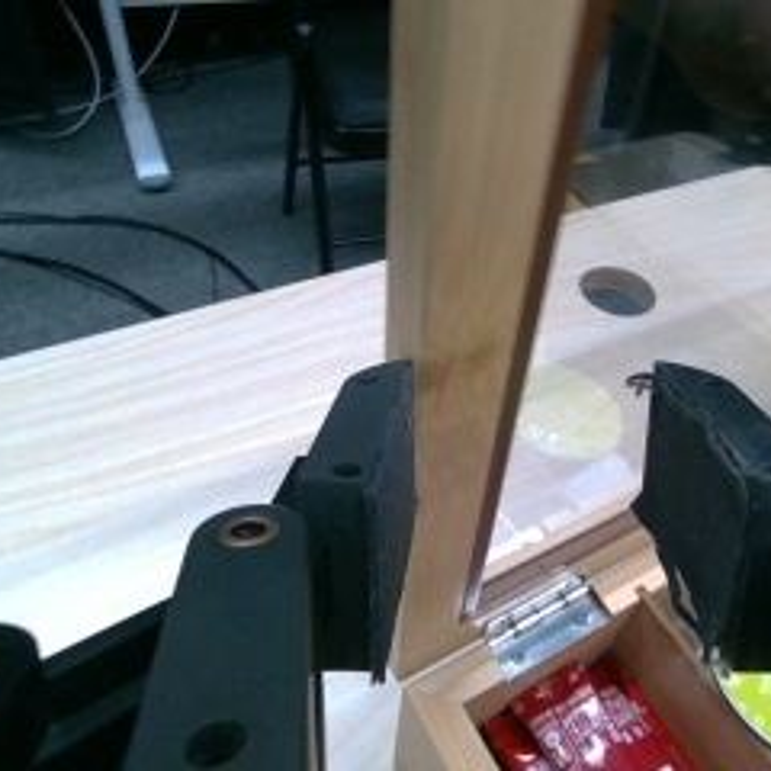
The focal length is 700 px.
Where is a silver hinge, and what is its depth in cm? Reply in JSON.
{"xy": [563, 615], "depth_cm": 21.2}
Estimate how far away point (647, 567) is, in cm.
22.5
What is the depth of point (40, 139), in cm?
161.9
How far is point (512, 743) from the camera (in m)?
0.211
